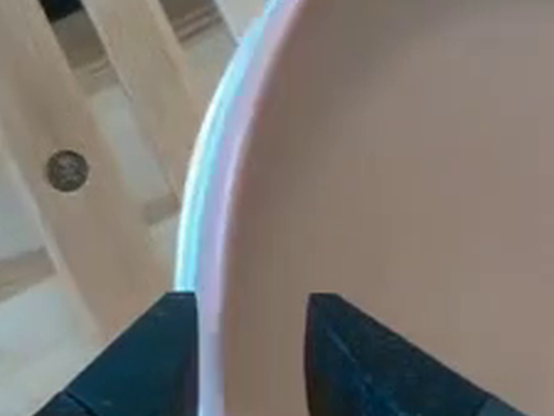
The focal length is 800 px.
[request] Between point x=311, y=104 and point x=220, y=40, what's closest to the camera?
[reply] Point x=311, y=104
[request] What's the depth to point x=343, y=8?
[reply] 143 mm
[request] Please estimate how far point x=311, y=104 lies from point x=510, y=99.
[reply] 54 mm
[request] Give the depth of point x=510, y=99 relative to the camera.
[reply] 174 mm
[request] Checking: how far is point x=365, y=382 from my camera right now?
[reply] 82 mm
[request] Estimate the distance between the camera and point x=505, y=247.
[reply] 176 mm
[request] What's the range from the camera to point x=503, y=240?
[reply] 176 mm
[request] How much distance lies between point x=505, y=247 and point x=365, y=382, point to point?
[reply] 103 mm
